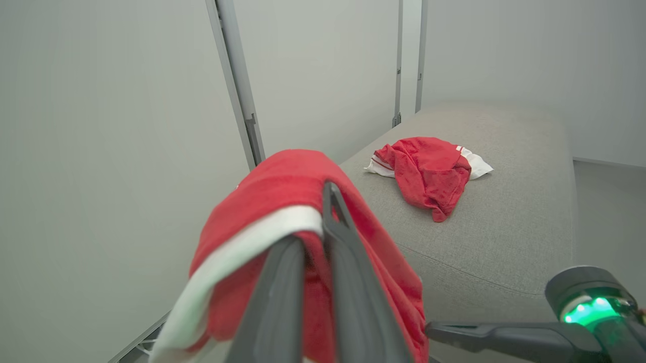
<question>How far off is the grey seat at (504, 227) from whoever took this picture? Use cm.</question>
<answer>The depth is 41.7 centimeters.</answer>
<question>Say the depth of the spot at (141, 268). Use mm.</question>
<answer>Somewhere near 582 millimeters.</answer>
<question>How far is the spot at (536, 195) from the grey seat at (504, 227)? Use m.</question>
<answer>Around 0.140 meters, point to point.</answer>
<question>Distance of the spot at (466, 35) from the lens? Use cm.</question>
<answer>Depth: 119.9 centimeters.</answer>
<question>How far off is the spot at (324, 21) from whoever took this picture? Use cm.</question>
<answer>About 89.1 centimeters from the camera.</answer>
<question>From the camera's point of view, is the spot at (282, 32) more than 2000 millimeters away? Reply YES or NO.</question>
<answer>NO</answer>
